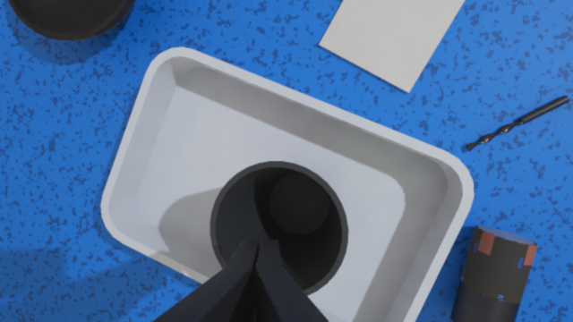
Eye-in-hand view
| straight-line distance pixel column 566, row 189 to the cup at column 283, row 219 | 18.1 centimetres |
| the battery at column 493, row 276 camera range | 20.1 centimetres |
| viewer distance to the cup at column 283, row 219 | 24.6 centimetres |
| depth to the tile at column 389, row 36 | 23.2 centimetres |
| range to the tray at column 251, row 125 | 25.1 centimetres |
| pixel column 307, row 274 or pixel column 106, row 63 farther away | pixel column 106, row 63 |
